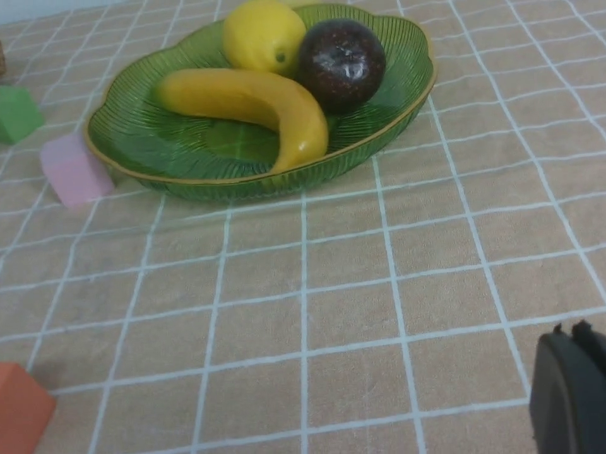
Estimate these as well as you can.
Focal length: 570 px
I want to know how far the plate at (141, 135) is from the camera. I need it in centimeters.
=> Somewhere near 45.3 centimeters.
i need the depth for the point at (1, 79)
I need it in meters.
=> Roughly 0.631 meters.
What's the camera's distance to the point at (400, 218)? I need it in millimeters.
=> Around 335 millimeters.
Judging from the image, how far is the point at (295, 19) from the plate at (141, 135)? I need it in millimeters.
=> approx 147 millimeters
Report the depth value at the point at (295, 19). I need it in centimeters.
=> The depth is 41.9 centimeters.
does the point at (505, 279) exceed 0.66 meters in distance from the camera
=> No
